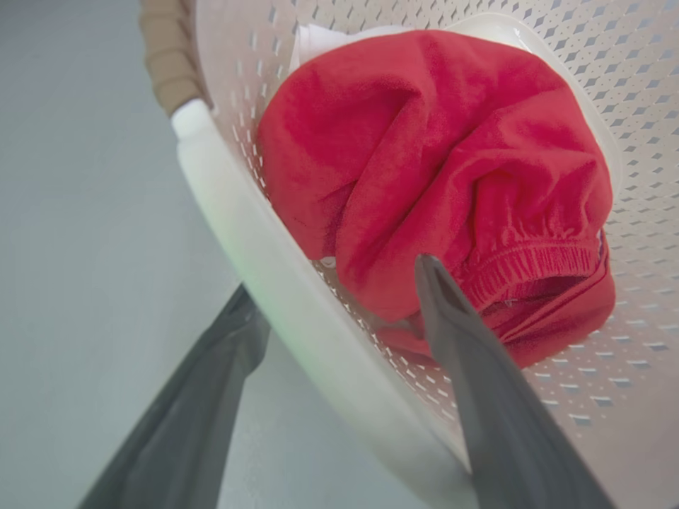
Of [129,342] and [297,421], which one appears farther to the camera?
[129,342]

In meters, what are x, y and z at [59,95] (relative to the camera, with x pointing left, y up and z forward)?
(0.204, 0.116, 0.251)

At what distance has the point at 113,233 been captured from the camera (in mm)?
248

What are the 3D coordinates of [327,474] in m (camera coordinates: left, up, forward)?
(0.007, -0.126, 0.201)

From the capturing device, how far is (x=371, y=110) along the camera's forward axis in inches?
6.01

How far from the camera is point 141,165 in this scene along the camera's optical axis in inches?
9.96

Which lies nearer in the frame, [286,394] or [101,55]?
[286,394]

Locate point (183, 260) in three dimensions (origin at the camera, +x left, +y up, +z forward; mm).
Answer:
(110, -4, 251)

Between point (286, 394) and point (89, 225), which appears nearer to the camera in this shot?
point (286, 394)

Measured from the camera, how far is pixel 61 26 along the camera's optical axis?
25.4 cm

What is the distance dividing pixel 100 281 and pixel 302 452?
0.582 ft

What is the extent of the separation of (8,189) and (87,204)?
2.19 inches

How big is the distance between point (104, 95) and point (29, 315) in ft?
0.54

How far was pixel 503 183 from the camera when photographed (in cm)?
15.7

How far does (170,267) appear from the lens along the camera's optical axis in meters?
0.25

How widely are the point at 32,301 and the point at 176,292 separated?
0.10 m

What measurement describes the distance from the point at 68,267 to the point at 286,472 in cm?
19.9

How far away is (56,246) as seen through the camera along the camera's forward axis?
9.59 inches

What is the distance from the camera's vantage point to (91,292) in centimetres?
24.4

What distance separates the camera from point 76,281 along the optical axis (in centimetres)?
24.3

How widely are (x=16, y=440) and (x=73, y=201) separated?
16.5 centimetres
